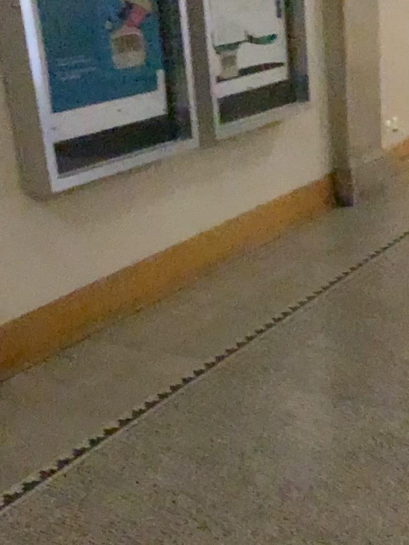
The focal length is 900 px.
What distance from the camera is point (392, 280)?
447 cm

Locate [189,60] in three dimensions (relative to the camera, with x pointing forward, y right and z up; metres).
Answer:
(4.55, -0.08, 1.06)

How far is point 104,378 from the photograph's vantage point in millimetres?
3652

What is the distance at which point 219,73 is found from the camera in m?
4.84

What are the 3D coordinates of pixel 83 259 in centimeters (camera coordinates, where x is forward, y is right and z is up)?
(420, -57, 6)

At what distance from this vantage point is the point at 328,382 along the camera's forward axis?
3.40 m

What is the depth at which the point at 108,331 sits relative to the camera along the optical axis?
4165 mm

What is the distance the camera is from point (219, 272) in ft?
16.1

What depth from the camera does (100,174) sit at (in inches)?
162

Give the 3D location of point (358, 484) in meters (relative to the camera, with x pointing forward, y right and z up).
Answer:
(2.70, 0.47, -0.64)

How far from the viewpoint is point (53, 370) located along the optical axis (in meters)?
3.79

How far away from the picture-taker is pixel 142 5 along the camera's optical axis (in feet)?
14.0
